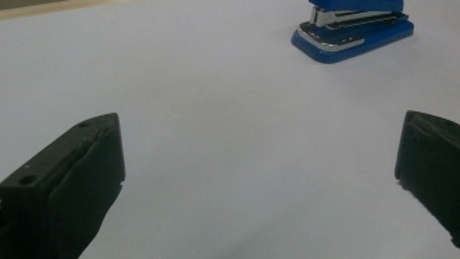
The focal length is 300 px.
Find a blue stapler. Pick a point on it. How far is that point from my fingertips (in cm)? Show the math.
Where the fingertips would meet: at (255, 126), depth ≈ 11.4 cm
Blue stapler: at (359, 21), depth ≈ 29.2 cm
Ahead = object depth − fingertip depth = 29.2 − 11.4 = 17.8 cm
Right of the fingertips ≈ 11.6 cm
Down from the fingertips ≈ -8.9 cm
Total distance = √(ahead² + right² + down²) = √(17.8² + 11.6² + (-8.9)²) = 23.0 cm
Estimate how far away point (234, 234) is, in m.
0.156
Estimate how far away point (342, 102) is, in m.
0.238
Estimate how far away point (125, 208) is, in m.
0.166
